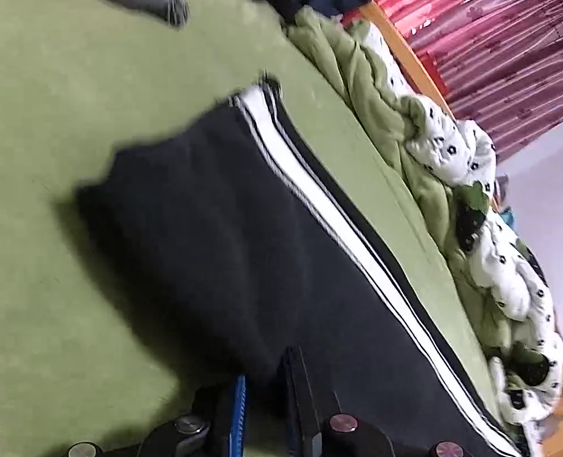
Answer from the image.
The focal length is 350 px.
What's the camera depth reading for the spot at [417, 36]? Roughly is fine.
2014 millimetres.
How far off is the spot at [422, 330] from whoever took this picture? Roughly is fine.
342 millimetres.
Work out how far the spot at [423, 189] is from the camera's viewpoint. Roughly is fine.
877 millimetres.
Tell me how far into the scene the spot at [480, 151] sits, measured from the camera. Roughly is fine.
892 millimetres.
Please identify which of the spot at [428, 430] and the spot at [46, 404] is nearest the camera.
The spot at [46, 404].
